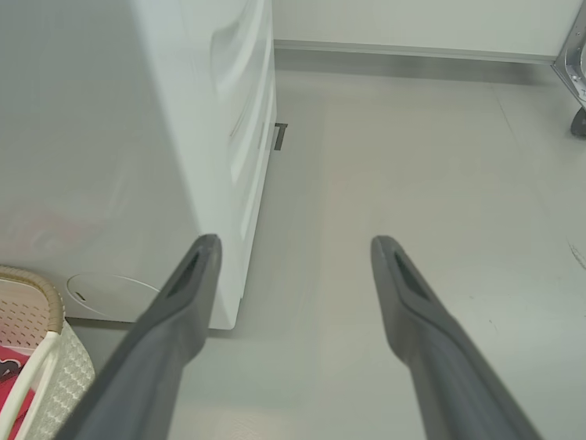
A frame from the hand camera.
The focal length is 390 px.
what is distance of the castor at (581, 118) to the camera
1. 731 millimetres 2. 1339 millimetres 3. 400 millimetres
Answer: 1
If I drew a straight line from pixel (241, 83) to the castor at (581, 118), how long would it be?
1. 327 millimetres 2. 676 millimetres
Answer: 2
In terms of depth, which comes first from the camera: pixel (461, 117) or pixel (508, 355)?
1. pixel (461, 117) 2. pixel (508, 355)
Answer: 2
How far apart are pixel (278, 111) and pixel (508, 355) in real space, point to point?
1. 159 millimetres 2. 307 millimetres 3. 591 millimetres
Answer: 3
